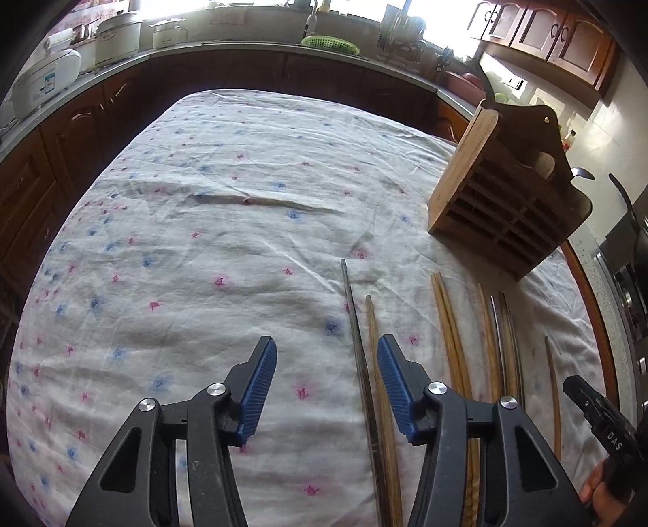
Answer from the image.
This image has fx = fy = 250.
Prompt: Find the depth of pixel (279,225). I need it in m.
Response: Somewhere near 0.212 m.

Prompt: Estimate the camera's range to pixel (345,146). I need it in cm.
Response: Looks like 32.5 cm.

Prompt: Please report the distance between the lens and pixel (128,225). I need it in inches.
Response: It's 6.8 in away.

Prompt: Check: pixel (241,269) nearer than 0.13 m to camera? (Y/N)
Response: N.

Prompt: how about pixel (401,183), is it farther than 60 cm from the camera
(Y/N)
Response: N.

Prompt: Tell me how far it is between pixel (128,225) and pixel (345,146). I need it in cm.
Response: Close to 28.5 cm.

